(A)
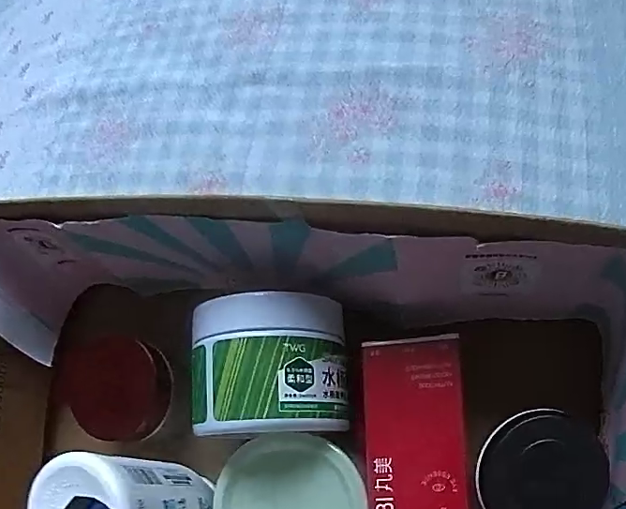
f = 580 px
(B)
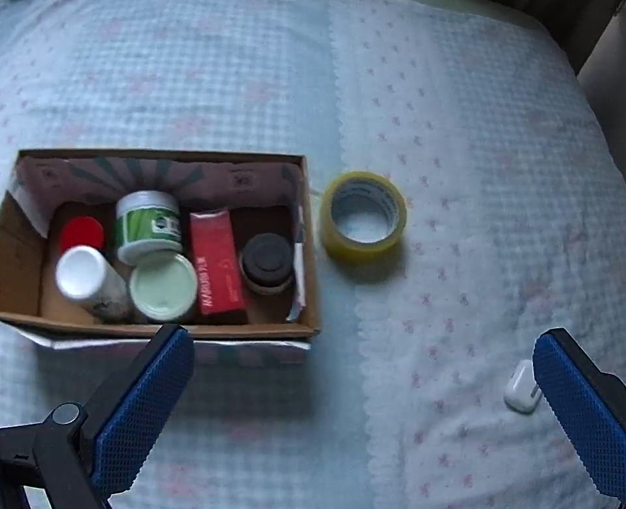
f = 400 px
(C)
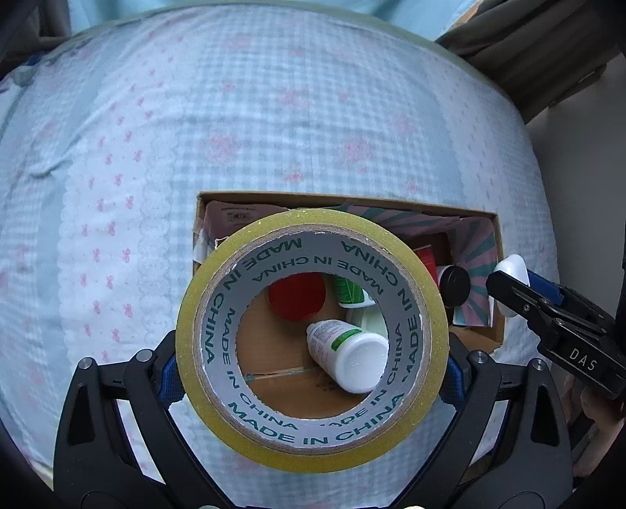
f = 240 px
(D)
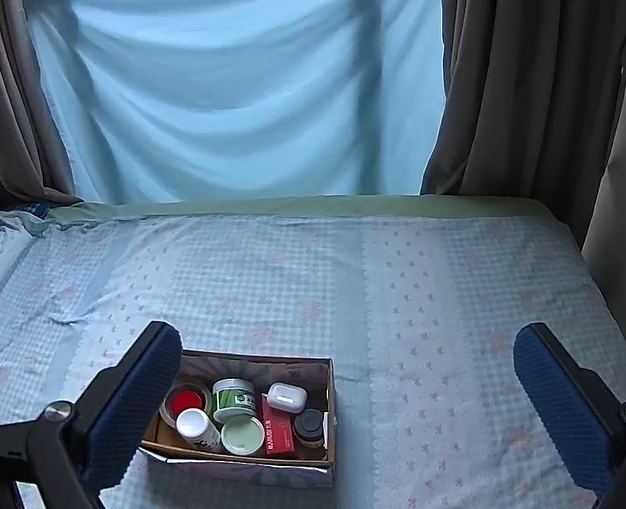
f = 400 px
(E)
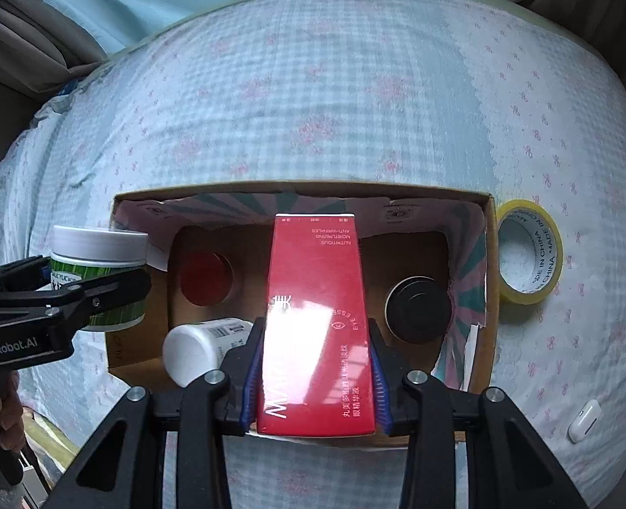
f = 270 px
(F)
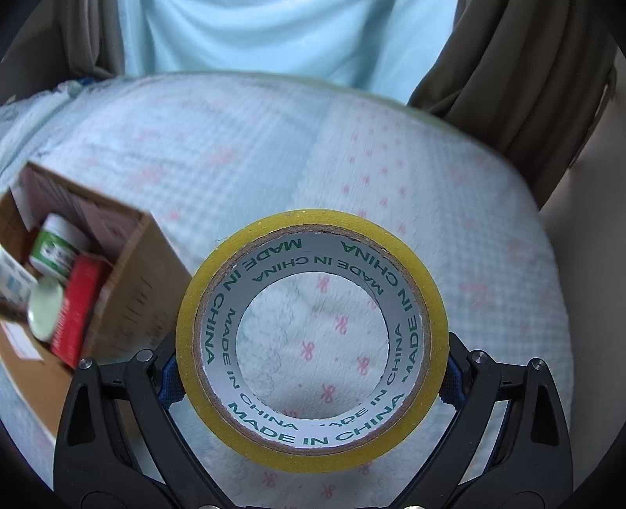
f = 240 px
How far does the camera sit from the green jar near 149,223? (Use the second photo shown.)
around 36.5 cm
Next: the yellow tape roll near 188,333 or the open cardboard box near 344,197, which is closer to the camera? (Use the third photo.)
the yellow tape roll
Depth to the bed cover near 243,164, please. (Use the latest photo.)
around 28.5 cm
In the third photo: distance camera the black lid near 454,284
around 25.7 cm
